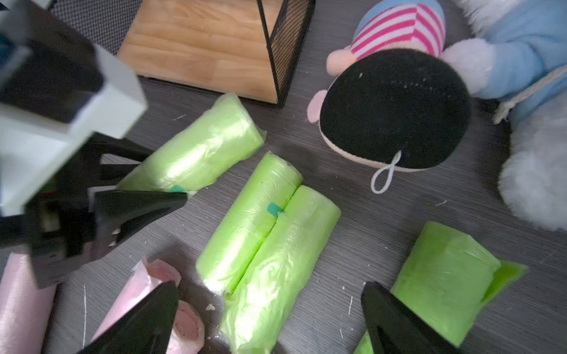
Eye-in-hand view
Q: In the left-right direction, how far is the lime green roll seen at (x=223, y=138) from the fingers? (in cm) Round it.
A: left by 4 cm
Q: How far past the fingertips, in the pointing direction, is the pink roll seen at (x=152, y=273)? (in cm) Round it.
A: 8 cm
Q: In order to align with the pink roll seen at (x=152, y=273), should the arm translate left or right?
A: left
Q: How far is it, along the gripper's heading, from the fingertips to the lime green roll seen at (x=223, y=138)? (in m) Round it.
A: 0.10 m
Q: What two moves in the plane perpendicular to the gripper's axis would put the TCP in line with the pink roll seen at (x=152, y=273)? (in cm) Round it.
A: left by 13 cm, down by 9 cm
